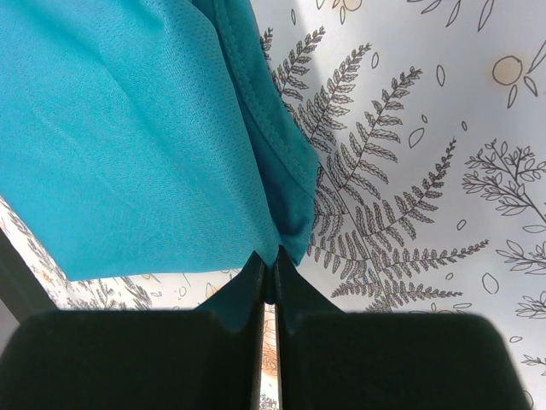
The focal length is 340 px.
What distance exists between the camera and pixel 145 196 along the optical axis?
0.16 metres

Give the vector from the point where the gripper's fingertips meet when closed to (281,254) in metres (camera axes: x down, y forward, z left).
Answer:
(-0.001, -0.019, -0.004)

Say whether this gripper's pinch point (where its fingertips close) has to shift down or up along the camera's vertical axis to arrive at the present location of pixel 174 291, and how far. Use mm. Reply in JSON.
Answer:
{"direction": "down", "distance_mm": 40}

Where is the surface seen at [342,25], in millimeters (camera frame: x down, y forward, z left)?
(-65, 119, -25)

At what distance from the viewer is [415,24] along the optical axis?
0.11m

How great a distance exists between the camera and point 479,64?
0.11 metres

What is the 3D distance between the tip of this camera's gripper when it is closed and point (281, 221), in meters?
0.01

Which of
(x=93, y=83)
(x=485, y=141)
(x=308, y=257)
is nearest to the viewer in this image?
(x=485, y=141)

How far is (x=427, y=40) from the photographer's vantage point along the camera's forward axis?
0.11 meters

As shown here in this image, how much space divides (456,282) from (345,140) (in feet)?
0.26

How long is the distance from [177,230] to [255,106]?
0.226 ft

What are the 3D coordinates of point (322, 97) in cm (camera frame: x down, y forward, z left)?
(-4.4, 13.3, -2.0)

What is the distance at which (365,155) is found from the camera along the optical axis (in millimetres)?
136

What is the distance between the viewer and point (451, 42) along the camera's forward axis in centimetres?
10.8

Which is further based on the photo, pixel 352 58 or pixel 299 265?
pixel 299 265

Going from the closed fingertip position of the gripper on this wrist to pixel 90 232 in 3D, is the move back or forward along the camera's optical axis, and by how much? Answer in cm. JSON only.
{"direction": "forward", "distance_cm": 3.8}

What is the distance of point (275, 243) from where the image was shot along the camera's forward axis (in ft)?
0.41

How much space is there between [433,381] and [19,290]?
454 millimetres

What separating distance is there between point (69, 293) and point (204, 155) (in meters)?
0.28

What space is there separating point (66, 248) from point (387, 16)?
0.21m

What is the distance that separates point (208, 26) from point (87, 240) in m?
0.14

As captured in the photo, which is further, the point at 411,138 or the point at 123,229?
the point at 123,229

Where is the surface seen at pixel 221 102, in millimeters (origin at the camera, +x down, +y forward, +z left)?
(-35, 111, 17)

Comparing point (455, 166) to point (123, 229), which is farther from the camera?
point (123, 229)

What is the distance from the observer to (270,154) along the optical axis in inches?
5.47

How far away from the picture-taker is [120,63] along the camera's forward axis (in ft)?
0.37

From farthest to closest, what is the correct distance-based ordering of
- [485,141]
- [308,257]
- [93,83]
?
[308,257], [93,83], [485,141]
